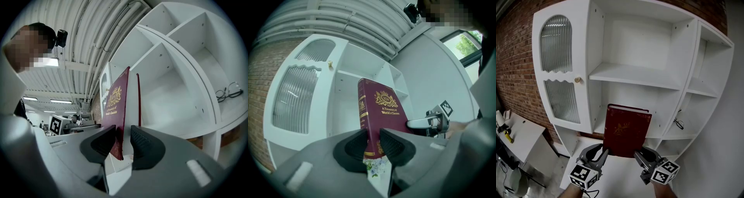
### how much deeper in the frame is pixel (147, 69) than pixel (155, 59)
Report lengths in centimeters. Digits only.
5.7

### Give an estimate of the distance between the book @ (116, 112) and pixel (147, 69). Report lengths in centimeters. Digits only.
28.2

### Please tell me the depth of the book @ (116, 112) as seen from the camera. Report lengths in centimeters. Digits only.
12.4

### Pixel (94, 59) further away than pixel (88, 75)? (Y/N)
N

